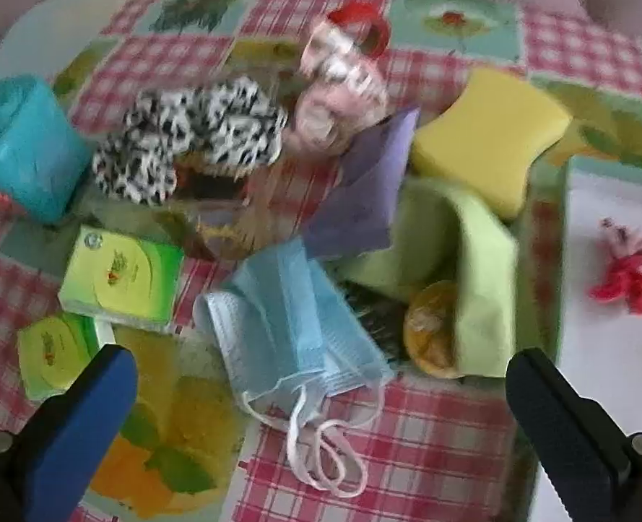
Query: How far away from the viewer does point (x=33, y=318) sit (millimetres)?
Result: ~253 millimetres
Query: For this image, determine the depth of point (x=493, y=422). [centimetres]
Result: ~20.2 centimetres
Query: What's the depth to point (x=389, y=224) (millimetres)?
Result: ~193 millimetres
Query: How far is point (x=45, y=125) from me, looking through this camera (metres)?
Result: ~0.244 metres
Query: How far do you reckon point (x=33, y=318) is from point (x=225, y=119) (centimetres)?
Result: ~19.8 centimetres
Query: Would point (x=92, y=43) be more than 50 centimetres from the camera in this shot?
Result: no
